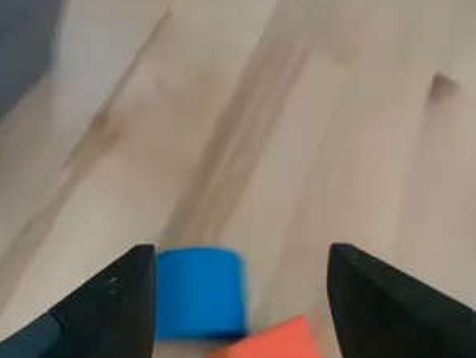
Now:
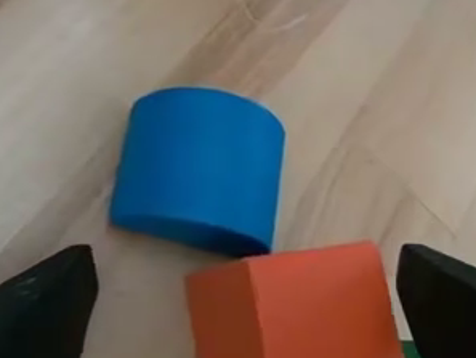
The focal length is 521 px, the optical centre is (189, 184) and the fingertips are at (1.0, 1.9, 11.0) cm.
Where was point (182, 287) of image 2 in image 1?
out of view
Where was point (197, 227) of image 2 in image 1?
[201, 333]
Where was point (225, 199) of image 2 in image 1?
[212, 313]
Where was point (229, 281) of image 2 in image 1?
out of view
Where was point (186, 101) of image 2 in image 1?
[173, 260]
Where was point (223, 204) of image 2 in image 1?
[212, 316]
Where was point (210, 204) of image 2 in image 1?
[204, 318]
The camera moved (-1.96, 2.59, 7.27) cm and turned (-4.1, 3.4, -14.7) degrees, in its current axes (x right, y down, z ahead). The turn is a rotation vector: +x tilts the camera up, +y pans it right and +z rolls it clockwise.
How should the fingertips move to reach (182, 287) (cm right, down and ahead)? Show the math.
Match in image 1: out of view, so can't triangulate
Estimated depth ≈ 11.3 cm
Right of the camera = (x - centre x) × depth / focal length = (182 - 189) × 11.3 / 521 = -0.2 cm
Down from the camera = (y - centre y) × depth / focal length = (287 - 184) × 11.3 / 521 = 2.2 cm
From the fingertips = (right, down, depth) - fingertips = (-0.2, 2.2, 11.3) - (1.0, 1.9, 11.0) = (-1.2, 0.3, 0.3) cm
Between the fingers? yes
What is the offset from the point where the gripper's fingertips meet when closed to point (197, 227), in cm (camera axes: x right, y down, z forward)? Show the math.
Match in image 1: (201, 333)
Lens distortion: small
Corrected for the turn = (201, 333) rotated by (4.1, -3.4, 14.7) degrees = (138, 288)
Parallax in y = 288 - 227 = 61 px
Pixels from centre = 288 - 184 = 104 px
Depth = (focal length × move down - pixels from centre × move ahead) / parallax = (521 × 2.59 - 104 × 7.27) / 61 = (1349.39 - 756.08) / 61 = 593.31 / 61 = 9.7 cm
Right of the camera = (x - centre x) × depth / focal length = (197 - 189) × 9.7 / 521 = 0.1 cm
Down from the camera = (y - centre y) × depth / focal length = (227 - 184) × 9.7 / 521 = 0.8 cm
From the fingertips = (right, down, depth) - fingertips = (0.1, 0.8, 9.7) - (1.0, 1.9, 11.0) = (-0.9, -1.1, -1.3) cm
Between the fingers? maybe
